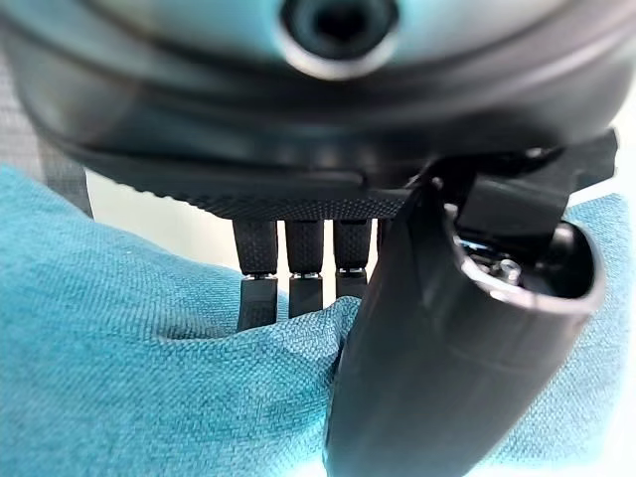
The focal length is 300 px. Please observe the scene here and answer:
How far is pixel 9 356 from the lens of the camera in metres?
0.102

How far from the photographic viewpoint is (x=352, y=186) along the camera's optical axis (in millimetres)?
73

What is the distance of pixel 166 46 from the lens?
0.043m

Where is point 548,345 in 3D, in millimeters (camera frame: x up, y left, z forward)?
(-19, -43, 61)

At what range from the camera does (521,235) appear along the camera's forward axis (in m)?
0.065

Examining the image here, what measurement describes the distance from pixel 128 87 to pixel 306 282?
10.0 cm

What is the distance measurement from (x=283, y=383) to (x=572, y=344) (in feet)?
0.241

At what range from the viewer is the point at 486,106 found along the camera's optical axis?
5.1 cm

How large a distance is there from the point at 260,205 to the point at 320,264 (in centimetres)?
5.5

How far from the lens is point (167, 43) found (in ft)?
0.141

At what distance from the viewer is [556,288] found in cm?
6.4

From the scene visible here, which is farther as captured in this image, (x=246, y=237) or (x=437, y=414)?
(x=246, y=237)

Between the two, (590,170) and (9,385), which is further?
(9,385)

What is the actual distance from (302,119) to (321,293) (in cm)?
9.2

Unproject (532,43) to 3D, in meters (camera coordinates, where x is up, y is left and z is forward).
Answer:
(0.030, -0.029, 0.044)

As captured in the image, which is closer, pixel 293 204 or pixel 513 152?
pixel 513 152

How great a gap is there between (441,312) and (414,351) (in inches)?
0.55

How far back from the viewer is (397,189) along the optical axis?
7.9 cm

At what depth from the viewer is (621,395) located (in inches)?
4.21

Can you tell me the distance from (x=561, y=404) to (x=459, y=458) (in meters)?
0.049

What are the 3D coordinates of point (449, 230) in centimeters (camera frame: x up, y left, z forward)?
(0.4, -2.4, 6.3)
